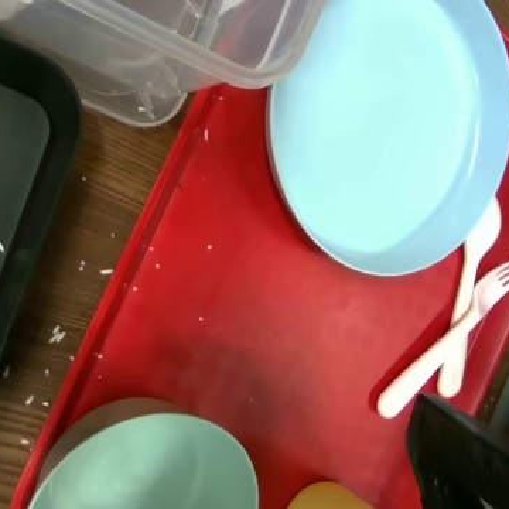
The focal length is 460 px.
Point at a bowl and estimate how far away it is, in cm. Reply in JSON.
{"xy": [142, 457], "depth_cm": 25.8}
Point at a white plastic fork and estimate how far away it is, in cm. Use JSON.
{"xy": [494, 284], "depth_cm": 33.5}
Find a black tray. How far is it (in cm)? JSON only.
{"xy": [20, 122], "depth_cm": 21.5}
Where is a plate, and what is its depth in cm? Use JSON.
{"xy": [390, 119], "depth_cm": 28.9}
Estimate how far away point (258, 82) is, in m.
0.145
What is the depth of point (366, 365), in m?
0.313
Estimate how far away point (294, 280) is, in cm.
28.2
